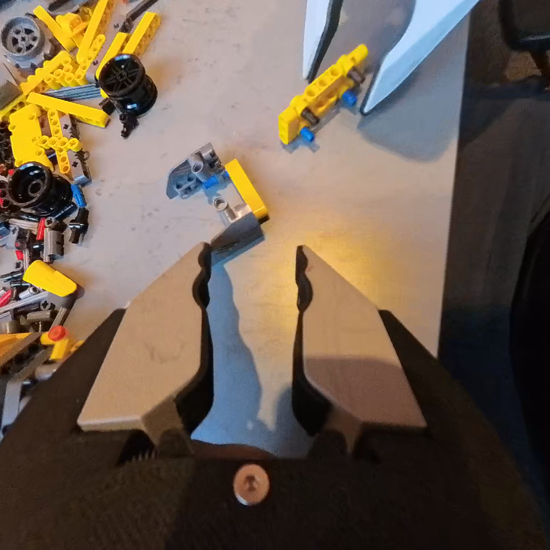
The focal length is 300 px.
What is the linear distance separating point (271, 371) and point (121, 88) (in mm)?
198

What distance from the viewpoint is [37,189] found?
0.601 ft

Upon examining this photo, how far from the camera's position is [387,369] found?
0.076 metres

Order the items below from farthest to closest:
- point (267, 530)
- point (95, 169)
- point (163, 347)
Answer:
point (95, 169), point (163, 347), point (267, 530)

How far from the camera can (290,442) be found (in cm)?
14.6

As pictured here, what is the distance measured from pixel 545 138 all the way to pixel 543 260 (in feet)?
0.353

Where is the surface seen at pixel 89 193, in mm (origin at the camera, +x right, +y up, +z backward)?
(-125, 55, -191)

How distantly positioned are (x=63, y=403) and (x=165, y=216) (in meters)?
0.136

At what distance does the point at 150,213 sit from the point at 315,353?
0.487 feet

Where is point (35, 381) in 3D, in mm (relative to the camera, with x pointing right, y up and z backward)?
(-115, -51, -134)

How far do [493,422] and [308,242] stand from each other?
17.9cm

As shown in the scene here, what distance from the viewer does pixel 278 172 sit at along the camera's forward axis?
177 mm

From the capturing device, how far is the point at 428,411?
0.068 m

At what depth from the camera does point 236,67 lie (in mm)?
197

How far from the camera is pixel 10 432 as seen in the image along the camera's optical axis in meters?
0.057

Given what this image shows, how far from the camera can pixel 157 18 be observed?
0.210 metres

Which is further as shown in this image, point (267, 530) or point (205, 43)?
point (205, 43)

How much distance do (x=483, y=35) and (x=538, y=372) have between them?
1.117m

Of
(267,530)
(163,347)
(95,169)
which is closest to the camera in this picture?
(267,530)

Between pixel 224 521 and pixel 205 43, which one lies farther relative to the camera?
pixel 205 43

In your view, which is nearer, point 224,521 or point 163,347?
point 224,521

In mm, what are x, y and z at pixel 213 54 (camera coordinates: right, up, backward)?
(-44, 150, -202)

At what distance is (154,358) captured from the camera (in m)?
0.075
